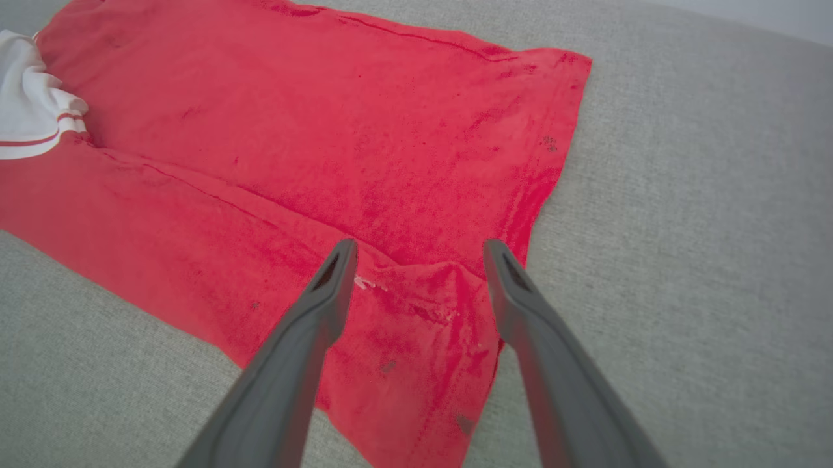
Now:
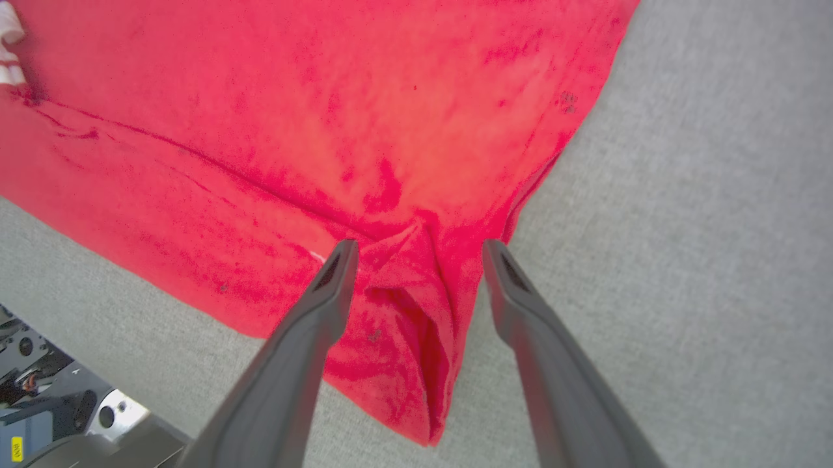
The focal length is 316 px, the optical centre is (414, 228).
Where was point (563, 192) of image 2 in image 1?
hidden
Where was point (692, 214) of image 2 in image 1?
[688, 340]
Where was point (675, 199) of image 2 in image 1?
[669, 326]
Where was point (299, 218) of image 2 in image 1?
hidden
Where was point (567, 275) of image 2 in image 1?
hidden
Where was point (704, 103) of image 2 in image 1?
[674, 231]
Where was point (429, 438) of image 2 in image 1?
out of view
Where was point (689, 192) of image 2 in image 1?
[681, 318]
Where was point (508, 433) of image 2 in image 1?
out of view
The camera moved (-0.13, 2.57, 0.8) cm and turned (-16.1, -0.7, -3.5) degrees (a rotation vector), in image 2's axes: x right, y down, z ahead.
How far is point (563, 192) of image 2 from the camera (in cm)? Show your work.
In image 1: hidden, so can't triangulate
Depth by eye ≈ 14.6 cm
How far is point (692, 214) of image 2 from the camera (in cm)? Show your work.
In image 1: (688, 340)
Lens distortion: too large to triangulate
Depth by eye ≈ 14.2 cm
